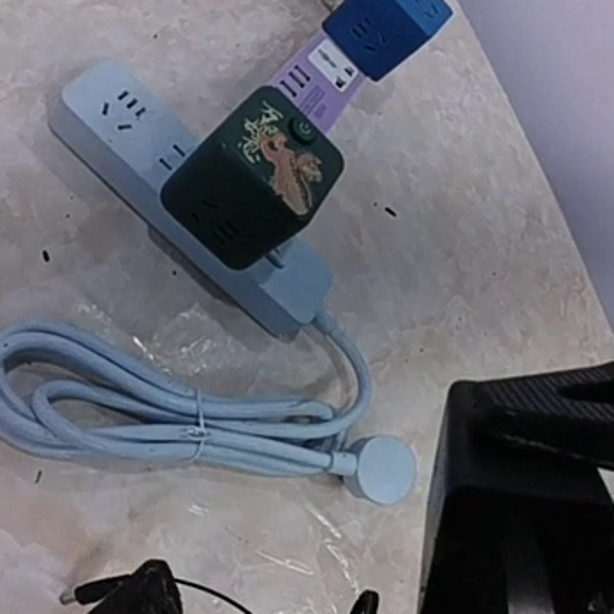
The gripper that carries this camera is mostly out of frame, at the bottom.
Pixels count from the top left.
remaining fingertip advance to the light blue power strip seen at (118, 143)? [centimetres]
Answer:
21.2 centimetres.
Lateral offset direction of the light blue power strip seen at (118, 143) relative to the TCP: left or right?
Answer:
Left.
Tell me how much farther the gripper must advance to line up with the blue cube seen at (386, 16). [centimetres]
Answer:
36.7 centimetres.
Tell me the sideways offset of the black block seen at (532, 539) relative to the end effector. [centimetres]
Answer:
1.8 centimetres right.
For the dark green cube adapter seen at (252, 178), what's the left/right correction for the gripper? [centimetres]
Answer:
6.1 centimetres left.
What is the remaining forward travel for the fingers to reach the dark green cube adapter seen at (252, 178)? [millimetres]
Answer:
180 millimetres.
